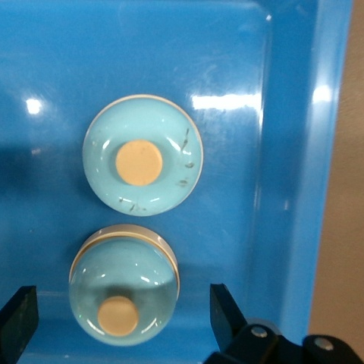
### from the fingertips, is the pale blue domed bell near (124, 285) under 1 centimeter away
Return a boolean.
false

